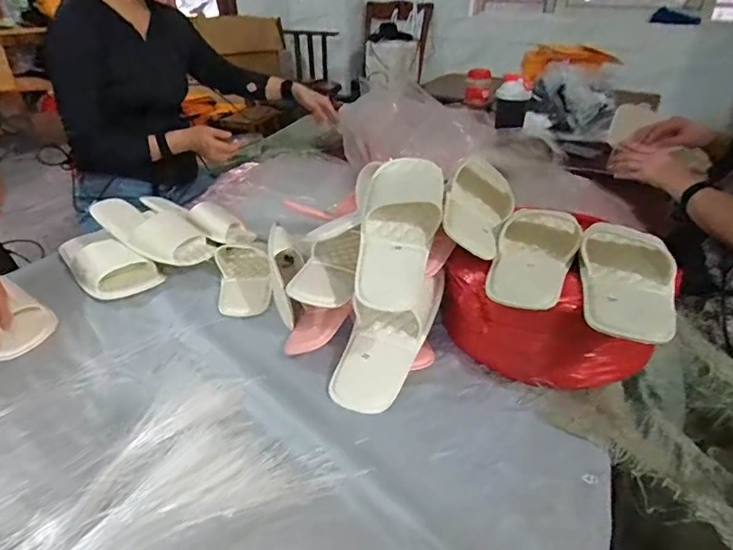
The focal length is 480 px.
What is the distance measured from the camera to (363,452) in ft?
1.65

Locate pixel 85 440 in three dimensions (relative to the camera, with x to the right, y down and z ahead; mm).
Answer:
(-302, 178, 513)

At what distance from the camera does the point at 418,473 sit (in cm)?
48.5

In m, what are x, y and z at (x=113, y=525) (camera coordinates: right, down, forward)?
(-0.228, 0.226, 0.429)

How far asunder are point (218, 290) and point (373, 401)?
34.9cm

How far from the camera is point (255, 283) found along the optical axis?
80.0cm

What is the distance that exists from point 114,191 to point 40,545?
943 millimetres

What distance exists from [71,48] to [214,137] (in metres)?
0.34

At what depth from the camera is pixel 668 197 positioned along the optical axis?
977 millimetres

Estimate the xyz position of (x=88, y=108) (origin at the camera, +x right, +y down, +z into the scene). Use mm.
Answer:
(-631, -377, 1083)

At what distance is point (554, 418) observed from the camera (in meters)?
0.56

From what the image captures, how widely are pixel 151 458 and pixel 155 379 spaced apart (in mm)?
123

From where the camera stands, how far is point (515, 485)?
1.592ft

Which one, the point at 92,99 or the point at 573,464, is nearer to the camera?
the point at 573,464

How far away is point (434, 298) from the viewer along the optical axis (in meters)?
0.65

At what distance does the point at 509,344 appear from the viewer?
58.9 centimetres

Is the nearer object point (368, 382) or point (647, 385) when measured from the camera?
point (368, 382)

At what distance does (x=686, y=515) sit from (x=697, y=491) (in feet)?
0.19

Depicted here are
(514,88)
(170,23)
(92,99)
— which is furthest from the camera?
(514,88)

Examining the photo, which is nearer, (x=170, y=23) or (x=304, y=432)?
(x=304, y=432)

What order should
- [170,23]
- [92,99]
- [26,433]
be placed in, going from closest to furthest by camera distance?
1. [26,433]
2. [92,99]
3. [170,23]

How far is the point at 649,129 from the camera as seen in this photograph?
1116 millimetres

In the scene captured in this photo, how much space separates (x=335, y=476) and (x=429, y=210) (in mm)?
335
